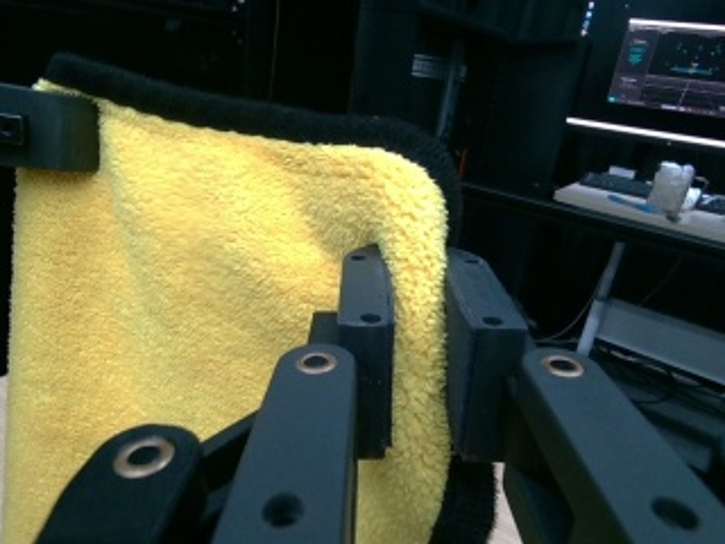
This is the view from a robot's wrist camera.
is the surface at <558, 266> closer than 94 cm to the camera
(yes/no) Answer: no
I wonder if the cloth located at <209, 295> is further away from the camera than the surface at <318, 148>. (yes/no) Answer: yes
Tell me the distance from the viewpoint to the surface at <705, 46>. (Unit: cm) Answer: ~124.0 cm
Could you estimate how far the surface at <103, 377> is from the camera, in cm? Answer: ~16.6 cm
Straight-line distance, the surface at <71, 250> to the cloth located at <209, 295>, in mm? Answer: ~53 mm
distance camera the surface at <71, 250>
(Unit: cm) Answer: ~16.2 cm
